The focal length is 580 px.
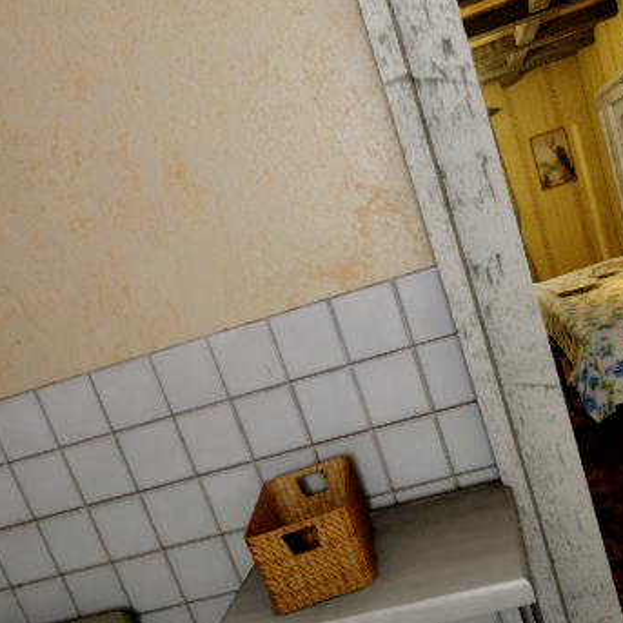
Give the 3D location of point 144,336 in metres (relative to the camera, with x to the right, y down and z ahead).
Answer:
(-0.43, 0.07, 1.65)

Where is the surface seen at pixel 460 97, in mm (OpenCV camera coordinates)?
(355, -497, 1351)

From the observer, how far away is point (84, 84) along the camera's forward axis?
157 centimetres

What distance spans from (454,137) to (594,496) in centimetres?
221

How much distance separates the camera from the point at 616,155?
19.3 feet

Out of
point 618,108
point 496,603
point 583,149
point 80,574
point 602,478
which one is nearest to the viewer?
point 496,603

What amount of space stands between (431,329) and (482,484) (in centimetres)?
44

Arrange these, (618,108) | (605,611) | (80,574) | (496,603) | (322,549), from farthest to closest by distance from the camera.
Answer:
(618,108) > (80,574) > (605,611) > (322,549) > (496,603)

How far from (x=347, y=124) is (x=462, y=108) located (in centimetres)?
27

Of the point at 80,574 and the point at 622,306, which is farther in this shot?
the point at 622,306

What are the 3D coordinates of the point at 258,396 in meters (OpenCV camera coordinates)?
(-0.13, 0.23, 1.60)

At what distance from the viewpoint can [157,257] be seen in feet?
5.25

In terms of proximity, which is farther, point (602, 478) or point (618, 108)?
point (618, 108)

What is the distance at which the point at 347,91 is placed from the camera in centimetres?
142

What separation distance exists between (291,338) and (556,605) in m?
1.01

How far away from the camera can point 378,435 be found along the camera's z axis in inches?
60.4

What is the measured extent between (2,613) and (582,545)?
5.76 feet

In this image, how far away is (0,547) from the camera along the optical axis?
187 centimetres

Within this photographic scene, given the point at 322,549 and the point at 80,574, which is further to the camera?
the point at 80,574

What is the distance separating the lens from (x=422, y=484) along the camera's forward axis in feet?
5.00

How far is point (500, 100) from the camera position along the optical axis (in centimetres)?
675

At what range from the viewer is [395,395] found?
1505mm

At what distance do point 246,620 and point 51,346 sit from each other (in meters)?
0.92
